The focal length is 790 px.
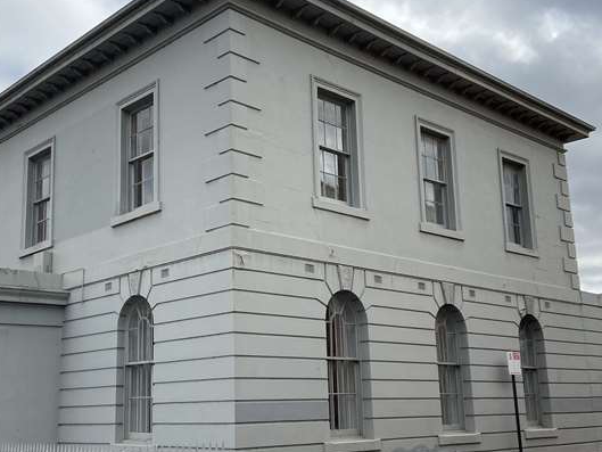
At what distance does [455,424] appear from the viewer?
51.5ft

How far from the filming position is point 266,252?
12.4 m

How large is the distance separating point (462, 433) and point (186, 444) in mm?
6011

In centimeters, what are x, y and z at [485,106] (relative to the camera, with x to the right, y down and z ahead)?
(419, -271, 1844)

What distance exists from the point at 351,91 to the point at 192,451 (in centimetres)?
718

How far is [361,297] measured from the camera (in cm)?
1391

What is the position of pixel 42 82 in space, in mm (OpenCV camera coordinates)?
(-5405, -3004, 16300)

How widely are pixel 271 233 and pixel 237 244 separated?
792 millimetres

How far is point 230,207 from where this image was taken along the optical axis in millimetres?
12119

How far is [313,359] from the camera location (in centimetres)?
1281

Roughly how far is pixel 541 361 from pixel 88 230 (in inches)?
412

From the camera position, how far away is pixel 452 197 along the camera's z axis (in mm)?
16895

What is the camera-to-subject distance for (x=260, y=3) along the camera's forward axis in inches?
528

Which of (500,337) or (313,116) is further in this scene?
(500,337)

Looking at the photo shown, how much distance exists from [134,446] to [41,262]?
5025 millimetres

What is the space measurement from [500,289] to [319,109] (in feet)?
19.7

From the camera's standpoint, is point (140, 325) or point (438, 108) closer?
point (140, 325)

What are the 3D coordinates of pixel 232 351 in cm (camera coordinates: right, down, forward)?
(-101, 185, 1152)

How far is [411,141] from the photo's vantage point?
16140mm

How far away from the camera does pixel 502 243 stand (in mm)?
17945

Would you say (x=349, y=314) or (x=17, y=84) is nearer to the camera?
(x=349, y=314)
